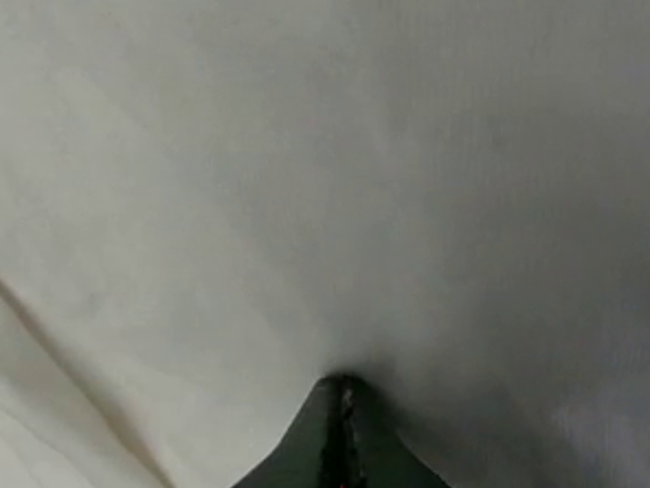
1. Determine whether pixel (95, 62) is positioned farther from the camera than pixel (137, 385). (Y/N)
N
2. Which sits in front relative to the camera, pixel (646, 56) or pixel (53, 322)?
Looks like pixel (646, 56).
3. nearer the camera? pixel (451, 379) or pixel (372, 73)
That would be pixel (372, 73).
